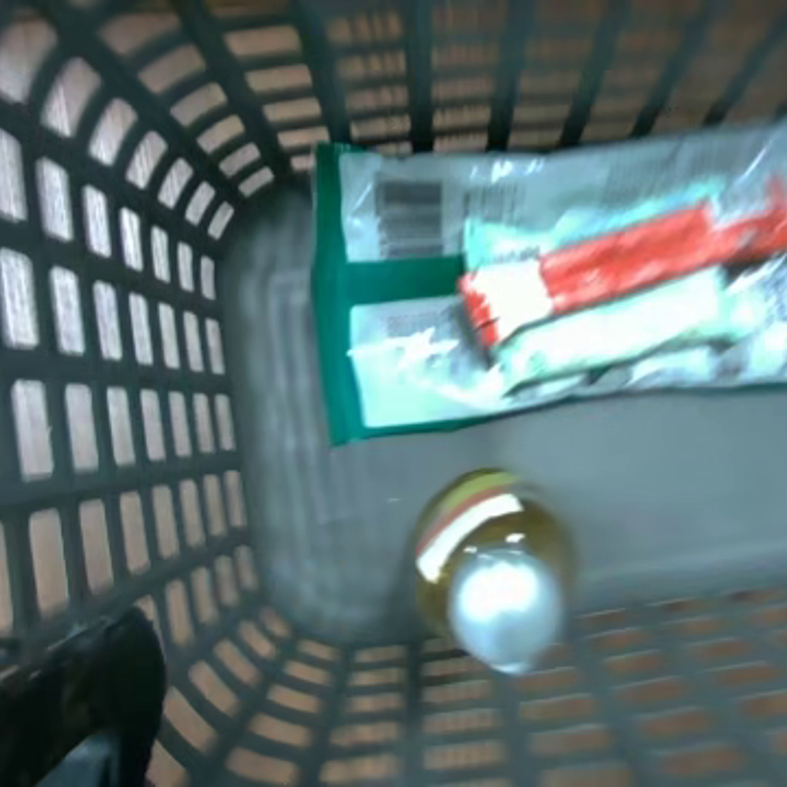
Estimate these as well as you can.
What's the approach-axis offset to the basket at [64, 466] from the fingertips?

approx. 101 millimeters

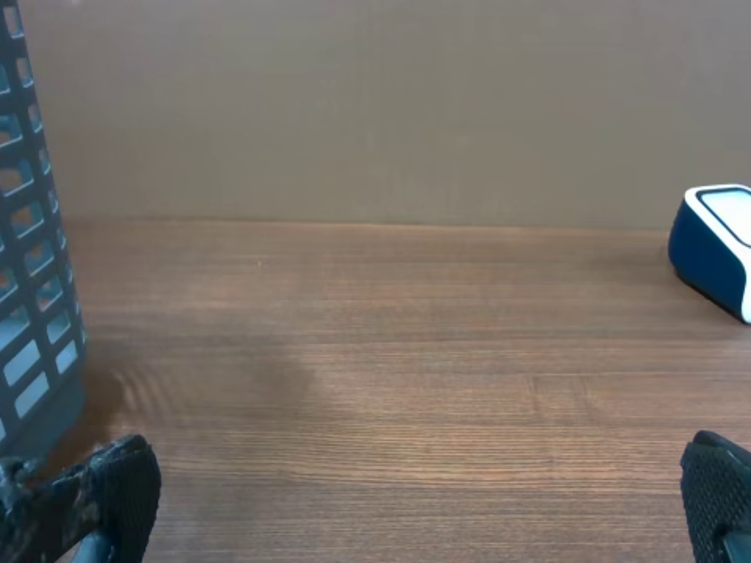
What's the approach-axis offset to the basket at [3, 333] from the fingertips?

approx. 142 millimeters

